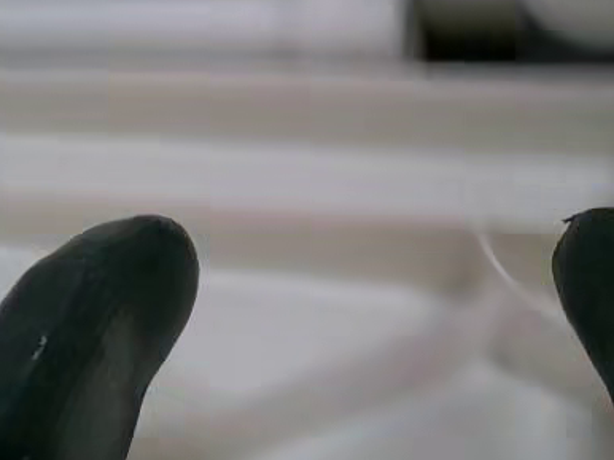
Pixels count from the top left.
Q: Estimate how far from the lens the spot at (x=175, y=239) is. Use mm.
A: 90
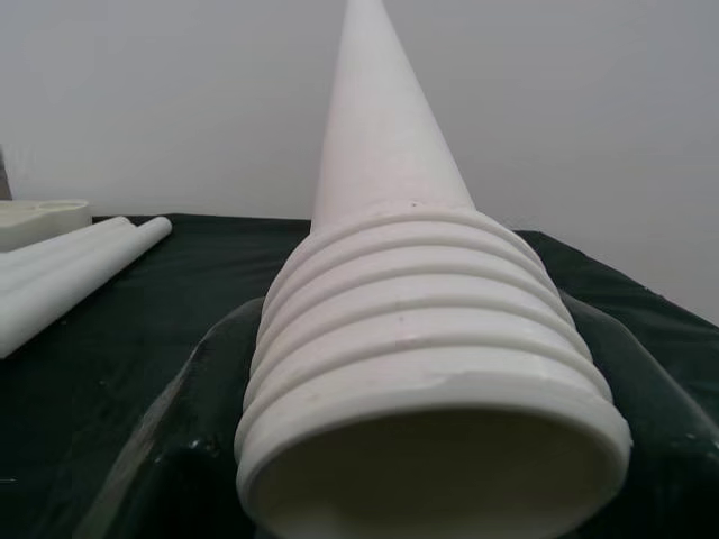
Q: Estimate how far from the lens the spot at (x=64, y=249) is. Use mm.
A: 437
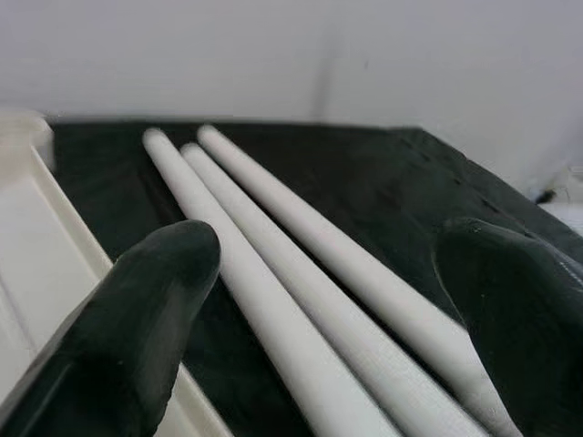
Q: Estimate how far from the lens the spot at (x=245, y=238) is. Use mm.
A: 294
